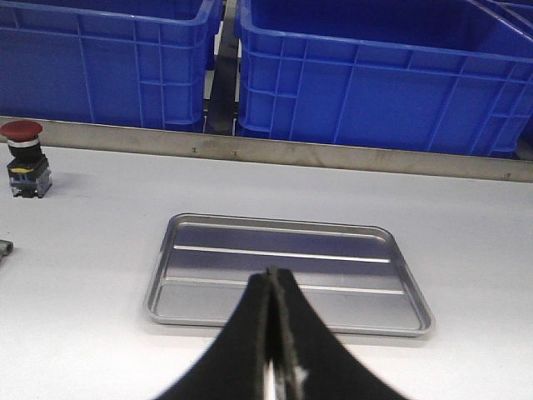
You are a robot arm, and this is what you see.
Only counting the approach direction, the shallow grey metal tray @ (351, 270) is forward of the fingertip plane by 24.8 cm.
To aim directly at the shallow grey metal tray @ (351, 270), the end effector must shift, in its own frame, down.
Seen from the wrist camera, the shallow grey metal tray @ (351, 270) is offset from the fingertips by 7.9 cm to the right.
